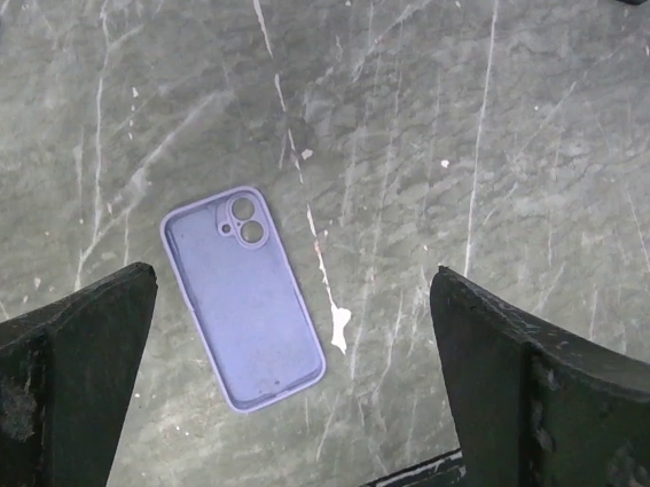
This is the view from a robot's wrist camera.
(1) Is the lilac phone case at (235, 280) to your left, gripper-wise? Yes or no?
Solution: Yes.
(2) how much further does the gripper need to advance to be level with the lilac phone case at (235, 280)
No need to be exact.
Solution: 11 cm more.
